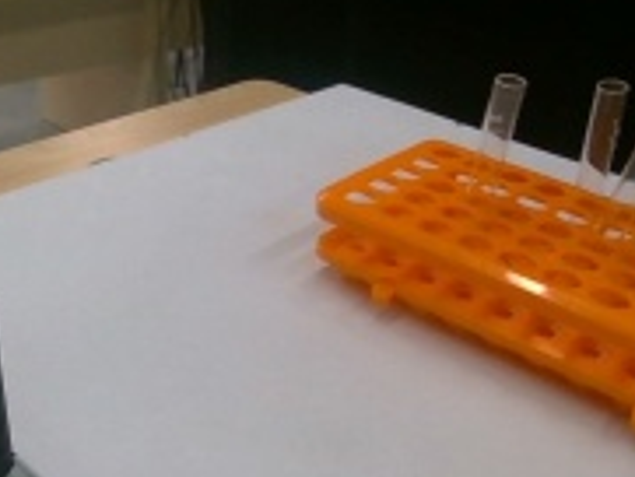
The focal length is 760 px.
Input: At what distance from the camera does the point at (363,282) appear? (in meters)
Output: About 0.422m.
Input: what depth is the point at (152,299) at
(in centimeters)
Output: The depth is 38.9cm.
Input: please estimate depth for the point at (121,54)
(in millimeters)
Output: The camera is 1931mm from the point at (121,54).
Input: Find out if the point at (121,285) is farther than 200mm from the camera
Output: Yes.
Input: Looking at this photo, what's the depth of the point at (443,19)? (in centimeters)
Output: Depth: 134.9cm.
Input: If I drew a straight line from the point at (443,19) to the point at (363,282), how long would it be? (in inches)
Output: Roughly 40.4in.
